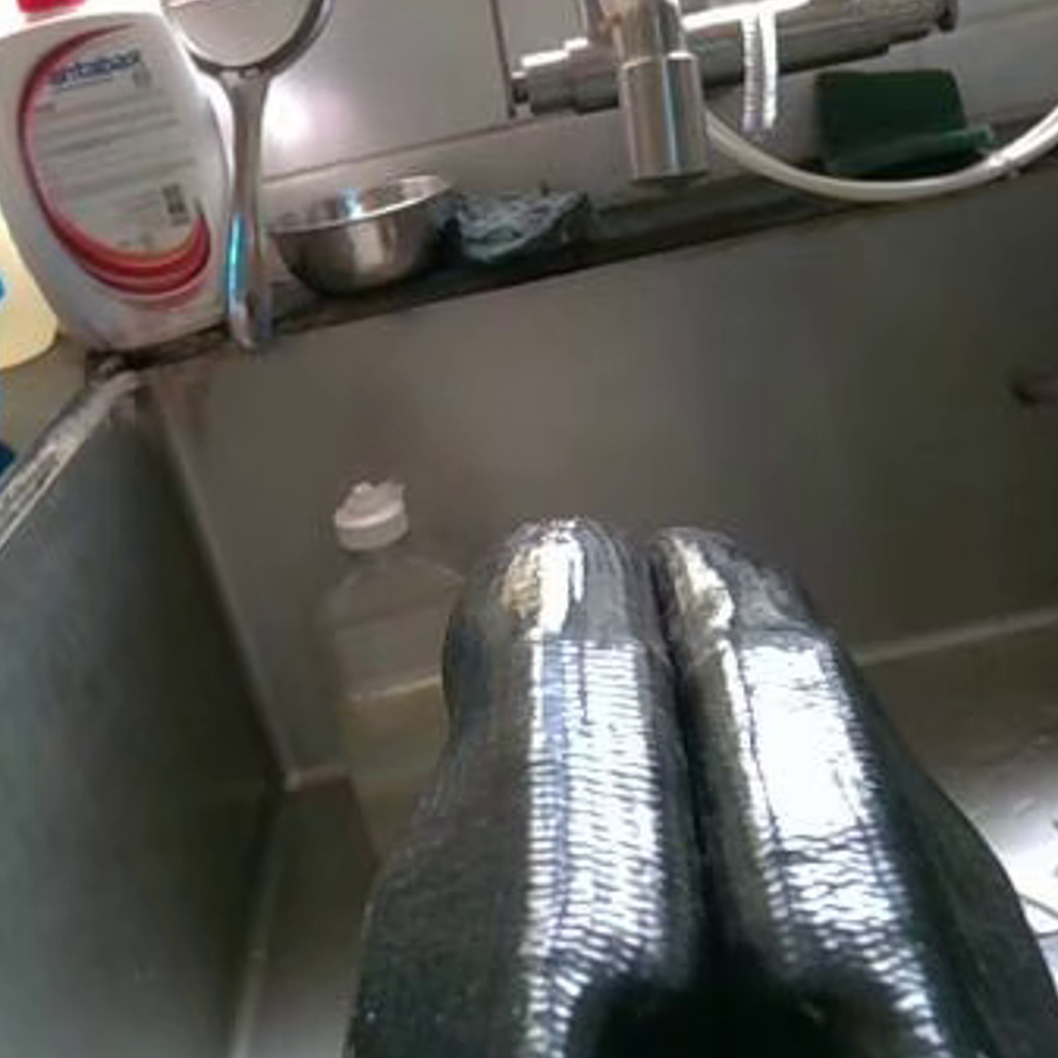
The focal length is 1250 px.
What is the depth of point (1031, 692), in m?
0.577
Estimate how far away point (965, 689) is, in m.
0.589
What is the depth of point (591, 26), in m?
0.516
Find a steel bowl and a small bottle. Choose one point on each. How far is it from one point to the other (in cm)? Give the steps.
Steel bowl: at (359, 240), depth ≈ 52.5 cm
Small bottle: at (387, 610), depth ≈ 51.3 cm
Offset across the image ≈ 15.5 cm
Depth offset = 52.5 - 51.3 = 1.2 cm
Straight-line distance = √(offset across the image² + depth offset²) = √(15.5² + 1.2²) = 15.5 cm
